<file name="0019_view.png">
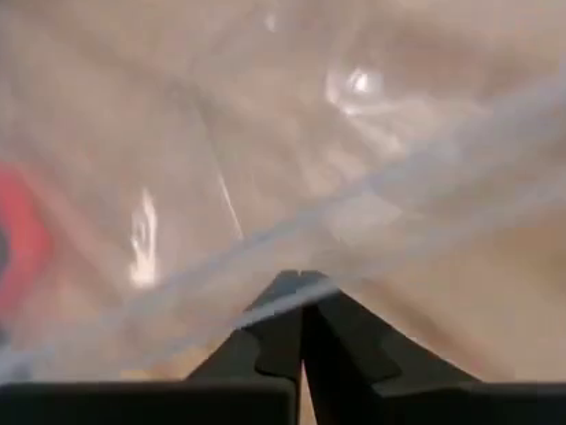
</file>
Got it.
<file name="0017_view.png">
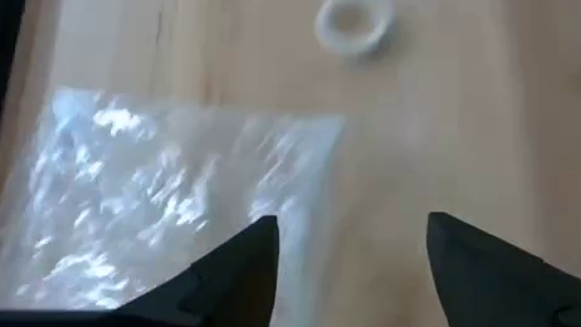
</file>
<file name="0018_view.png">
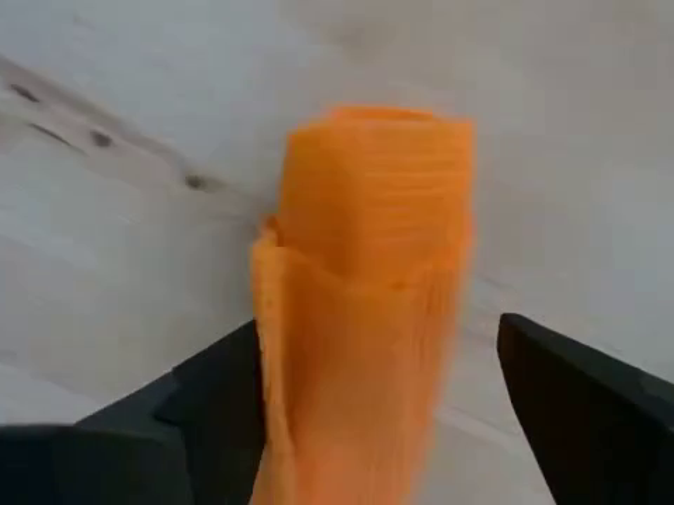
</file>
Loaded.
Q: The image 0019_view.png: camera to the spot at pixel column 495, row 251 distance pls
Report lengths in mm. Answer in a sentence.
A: The spot at pixel column 495, row 251 has a depth from the camera of 186 mm.
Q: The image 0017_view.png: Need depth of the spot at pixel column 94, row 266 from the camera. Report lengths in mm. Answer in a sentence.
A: In camera coordinates, the spot at pixel column 94, row 266 has a depth of 208 mm.
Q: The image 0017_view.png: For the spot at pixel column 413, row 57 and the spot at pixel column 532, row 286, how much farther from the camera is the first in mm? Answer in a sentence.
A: The camera's distance to the spot at pixel column 413, row 57 is greater than its distance to the spot at pixel column 532, row 286 by 139 mm.
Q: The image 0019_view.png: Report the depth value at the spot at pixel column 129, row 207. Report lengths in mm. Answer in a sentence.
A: The distance from the camera to the spot at pixel column 129, row 207 is 302 mm.
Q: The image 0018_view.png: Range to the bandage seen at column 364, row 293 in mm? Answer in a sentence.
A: Looking through the camera, the bandage seen at column 364, row 293 is about 92 mm away.
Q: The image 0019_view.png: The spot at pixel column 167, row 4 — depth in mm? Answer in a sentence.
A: The camera sees the spot at pixel column 167, row 4 at a depth of 287 mm.
